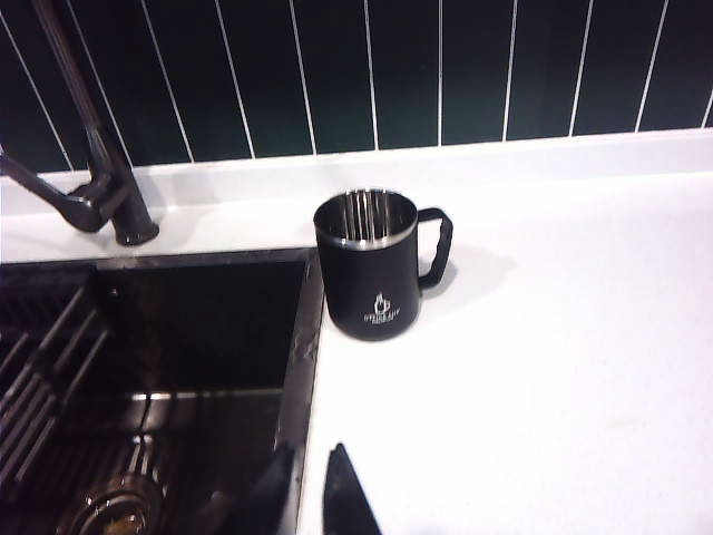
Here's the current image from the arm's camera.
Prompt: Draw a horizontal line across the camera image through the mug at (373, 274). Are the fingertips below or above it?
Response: below

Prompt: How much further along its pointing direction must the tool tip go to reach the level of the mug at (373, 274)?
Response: 26.9 centimeters

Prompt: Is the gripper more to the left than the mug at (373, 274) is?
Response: yes

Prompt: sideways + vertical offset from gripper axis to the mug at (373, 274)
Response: 1.2 centimeters right, then 12.9 centimeters down

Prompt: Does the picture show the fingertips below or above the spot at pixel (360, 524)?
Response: above

